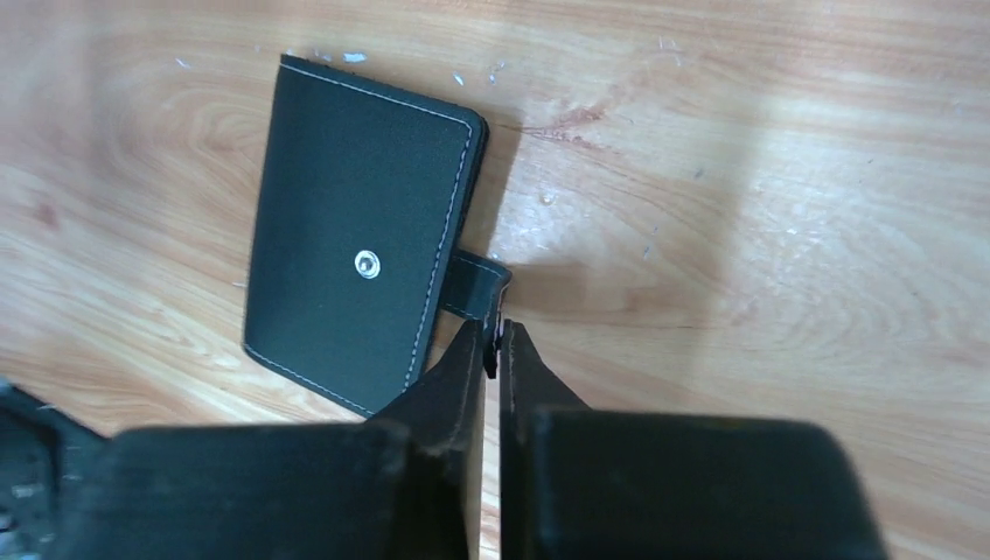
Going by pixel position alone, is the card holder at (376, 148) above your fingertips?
yes
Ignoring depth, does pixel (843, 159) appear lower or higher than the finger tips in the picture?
higher
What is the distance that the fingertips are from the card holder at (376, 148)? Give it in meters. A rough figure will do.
0.06
